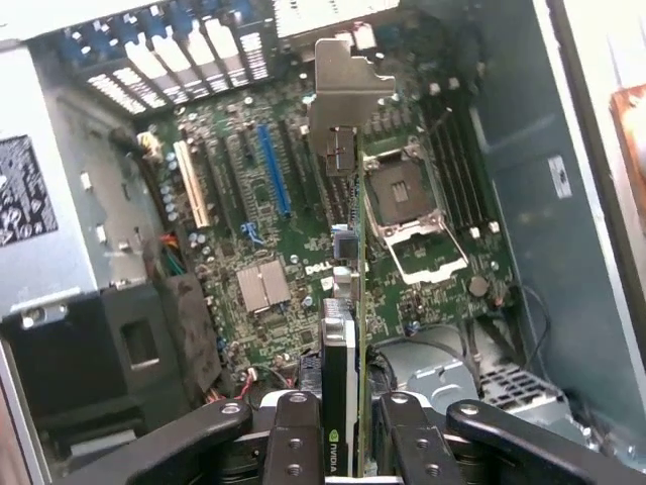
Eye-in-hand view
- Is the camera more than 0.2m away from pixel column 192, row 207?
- Yes.
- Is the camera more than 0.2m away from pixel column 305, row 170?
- Yes.
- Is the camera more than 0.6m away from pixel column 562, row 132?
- No.
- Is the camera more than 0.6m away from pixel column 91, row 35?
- No.
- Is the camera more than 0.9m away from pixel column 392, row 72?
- No.
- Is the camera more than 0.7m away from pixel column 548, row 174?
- No.
